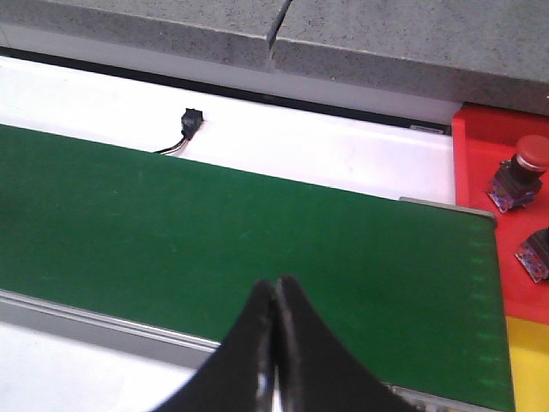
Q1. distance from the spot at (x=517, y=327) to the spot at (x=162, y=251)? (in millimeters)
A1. ~282 millimeters

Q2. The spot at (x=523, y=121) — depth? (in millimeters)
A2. ~461 millimeters

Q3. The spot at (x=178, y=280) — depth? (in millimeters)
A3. ~301 millimeters

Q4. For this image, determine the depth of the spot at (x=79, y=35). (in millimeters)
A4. ~515 millimeters

